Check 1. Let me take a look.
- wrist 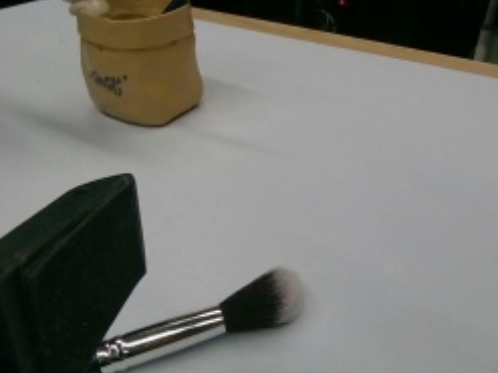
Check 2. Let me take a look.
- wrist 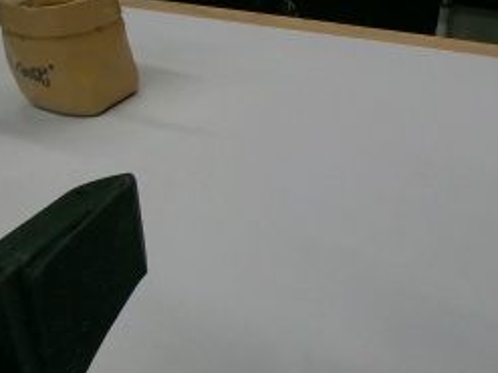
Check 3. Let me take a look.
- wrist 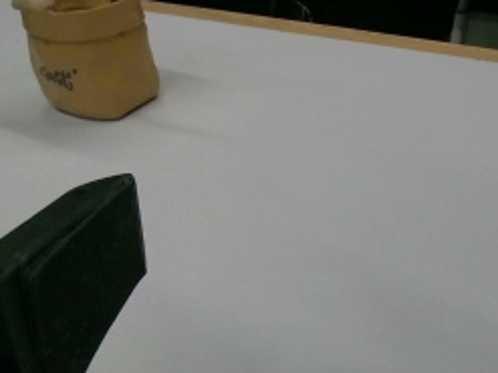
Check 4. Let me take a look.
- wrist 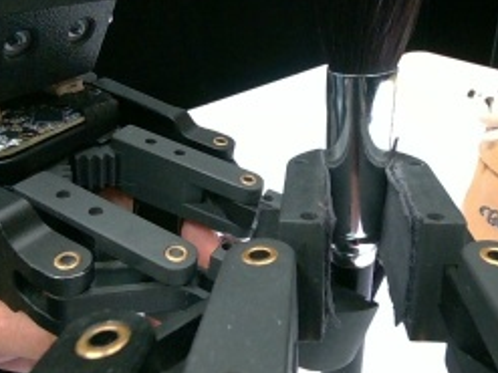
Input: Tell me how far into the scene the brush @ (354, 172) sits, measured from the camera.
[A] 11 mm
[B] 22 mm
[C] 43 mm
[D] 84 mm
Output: [D]
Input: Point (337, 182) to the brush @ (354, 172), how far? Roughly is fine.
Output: 4 mm
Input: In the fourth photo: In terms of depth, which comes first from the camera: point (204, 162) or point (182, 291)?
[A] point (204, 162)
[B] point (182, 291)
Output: [B]
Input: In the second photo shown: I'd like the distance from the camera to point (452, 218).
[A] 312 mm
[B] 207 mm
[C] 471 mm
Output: [B]
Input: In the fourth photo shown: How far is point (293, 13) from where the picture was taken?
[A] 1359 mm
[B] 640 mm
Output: [A]
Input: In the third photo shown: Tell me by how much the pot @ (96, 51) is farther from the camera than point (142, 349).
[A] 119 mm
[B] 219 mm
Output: [A]
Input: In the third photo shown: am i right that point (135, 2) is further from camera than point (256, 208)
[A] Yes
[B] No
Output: [A]
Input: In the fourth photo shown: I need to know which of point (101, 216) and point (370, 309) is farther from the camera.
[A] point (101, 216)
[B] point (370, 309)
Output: [A]
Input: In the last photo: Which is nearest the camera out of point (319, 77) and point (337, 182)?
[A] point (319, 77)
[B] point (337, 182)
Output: [B]
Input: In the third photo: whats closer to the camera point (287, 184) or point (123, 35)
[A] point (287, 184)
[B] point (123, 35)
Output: [A]
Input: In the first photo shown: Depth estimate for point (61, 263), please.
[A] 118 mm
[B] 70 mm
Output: [B]
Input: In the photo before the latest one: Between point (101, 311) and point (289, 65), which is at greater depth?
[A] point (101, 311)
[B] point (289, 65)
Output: [B]
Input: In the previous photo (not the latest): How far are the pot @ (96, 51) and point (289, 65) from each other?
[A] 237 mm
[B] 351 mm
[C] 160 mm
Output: [C]
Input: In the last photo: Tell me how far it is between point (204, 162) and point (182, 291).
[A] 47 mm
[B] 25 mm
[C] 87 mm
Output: [A]
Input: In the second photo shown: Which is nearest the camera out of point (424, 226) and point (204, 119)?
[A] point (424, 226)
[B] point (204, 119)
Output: [A]
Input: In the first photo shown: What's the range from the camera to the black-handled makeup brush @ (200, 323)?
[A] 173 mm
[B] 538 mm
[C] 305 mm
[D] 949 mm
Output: [A]
